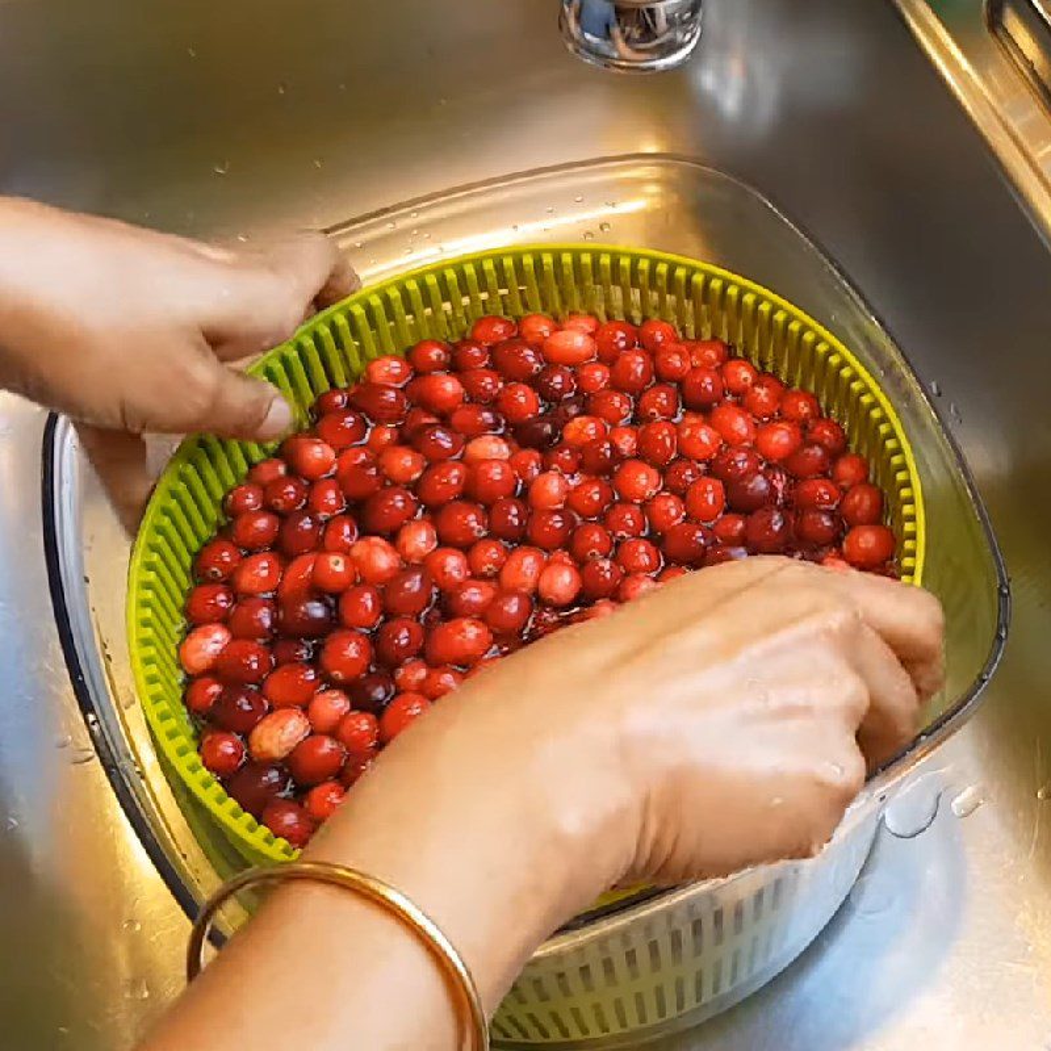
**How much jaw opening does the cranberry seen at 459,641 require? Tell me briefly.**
Around 1.3 centimeters across.

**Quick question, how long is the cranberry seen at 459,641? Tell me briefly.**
1.9 centimeters, roughly.

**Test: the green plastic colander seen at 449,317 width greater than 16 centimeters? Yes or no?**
Yes.

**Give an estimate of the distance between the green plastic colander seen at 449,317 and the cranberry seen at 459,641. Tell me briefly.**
Around 11.6 centimeters.

